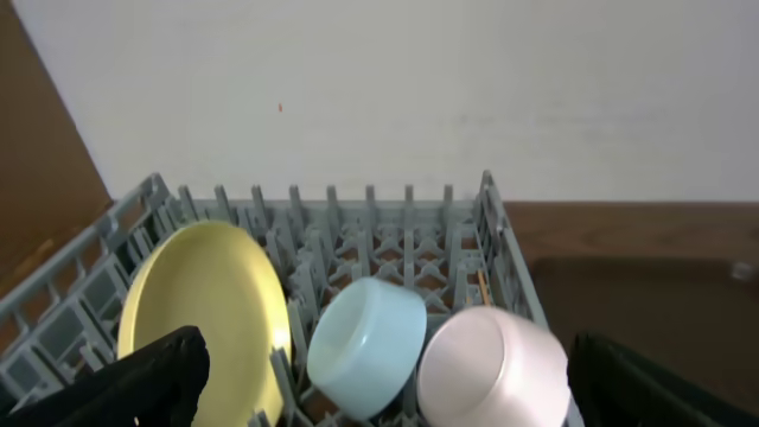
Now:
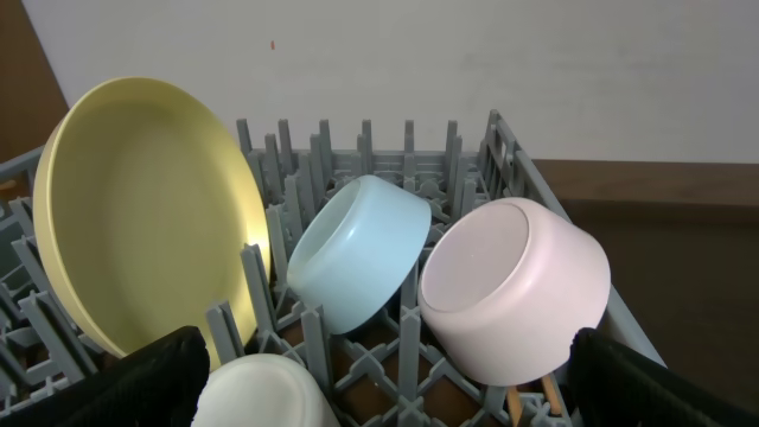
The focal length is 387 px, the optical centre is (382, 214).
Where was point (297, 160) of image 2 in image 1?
[307, 215]
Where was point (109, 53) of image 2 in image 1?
[129, 119]
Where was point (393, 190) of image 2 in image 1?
[394, 292]
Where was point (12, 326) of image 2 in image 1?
hidden
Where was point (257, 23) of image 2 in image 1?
[265, 90]
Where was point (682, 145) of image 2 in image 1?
[664, 187]
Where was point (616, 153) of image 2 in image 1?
[602, 195]
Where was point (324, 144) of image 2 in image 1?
[331, 207]
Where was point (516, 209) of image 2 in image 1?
[493, 322]
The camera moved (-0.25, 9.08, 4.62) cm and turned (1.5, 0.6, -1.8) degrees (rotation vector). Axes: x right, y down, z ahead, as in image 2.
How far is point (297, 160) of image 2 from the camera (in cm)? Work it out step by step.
Match in image 1: (307, 215)
Lens distortion: small
Without the rotation = (307, 215) rotated by (-1.5, -0.6, 1.8) degrees = (303, 223)
Shift in y = 223 − 160 = 63 px
Pixels from centre = 223 − 214 = 9 px
Depth = (focal length × move down − pixels from centre × move ahead) / shift = (387 × 9.08 − 9 × 4.62) / 63 = (3513.96 − 41.58) / 63 = 3472.38 / 63 = 55.1 cm
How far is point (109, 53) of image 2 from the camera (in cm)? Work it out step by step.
Match in image 1: (129, 119)
Lens distortion: small
Without the rotation = (129, 119) rotated by (-1.5, -0.6, 1.8) degrees = (128, 121)
Shift in y = 121 − 53 = 68 px
Pixels from centre = 121 − 214 = -93 px
Depth = (focal length × move down − pixels from centre × move ahead) / shift = (387 × 9.08 − (-93) × 4.62) / 68 = (3513.96 − (-429.66)) / 68 = 3943.62 / 68 = 58.0 cm
